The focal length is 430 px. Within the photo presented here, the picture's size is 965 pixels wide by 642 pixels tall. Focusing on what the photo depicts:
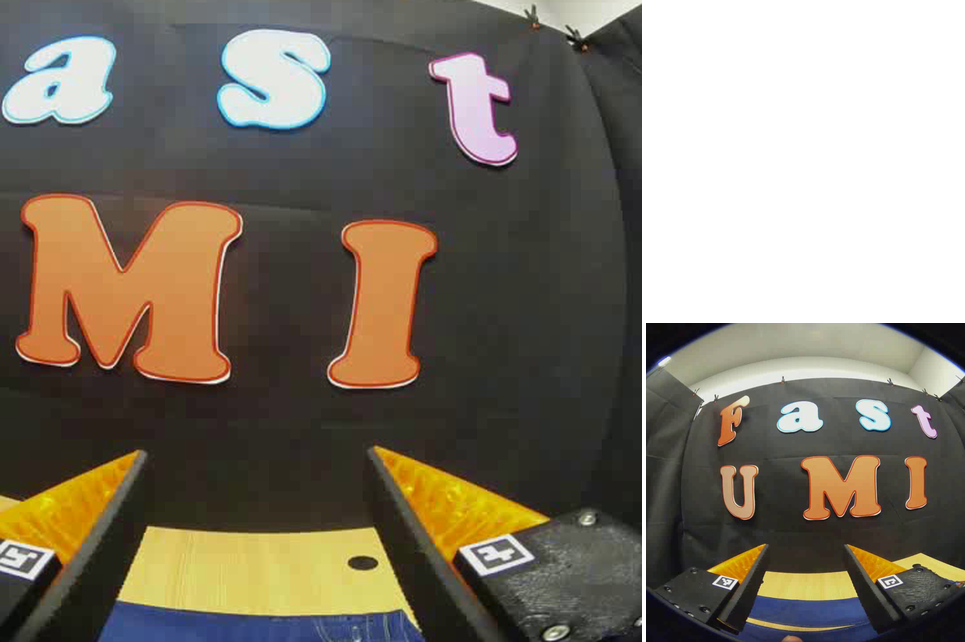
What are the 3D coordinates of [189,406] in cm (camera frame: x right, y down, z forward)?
(-20.8, 16.1, 64.0)

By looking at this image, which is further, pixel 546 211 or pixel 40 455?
pixel 546 211

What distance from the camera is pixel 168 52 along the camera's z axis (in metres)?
0.60

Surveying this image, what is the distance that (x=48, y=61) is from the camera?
0.53m

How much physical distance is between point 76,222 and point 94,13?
21.90 inches

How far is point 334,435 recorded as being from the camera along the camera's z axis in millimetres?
713

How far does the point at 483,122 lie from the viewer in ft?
2.51

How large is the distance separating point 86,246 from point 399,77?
2.346 feet

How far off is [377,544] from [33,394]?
2.433 feet

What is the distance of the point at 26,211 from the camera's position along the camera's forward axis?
528 mm

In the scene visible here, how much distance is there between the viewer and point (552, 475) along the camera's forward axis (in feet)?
2.74

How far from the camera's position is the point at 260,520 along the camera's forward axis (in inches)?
28.44

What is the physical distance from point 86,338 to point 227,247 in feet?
0.93

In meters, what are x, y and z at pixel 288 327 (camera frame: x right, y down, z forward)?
(-0.050, 0.011, 0.665)

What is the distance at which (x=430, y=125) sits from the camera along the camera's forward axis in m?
0.73

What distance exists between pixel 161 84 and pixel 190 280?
1.371ft

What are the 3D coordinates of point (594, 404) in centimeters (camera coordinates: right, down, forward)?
(68.3, 25.3, 85.2)

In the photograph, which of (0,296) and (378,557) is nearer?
(0,296)

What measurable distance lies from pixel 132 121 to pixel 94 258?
0.932 feet

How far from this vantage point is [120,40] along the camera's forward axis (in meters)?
0.57
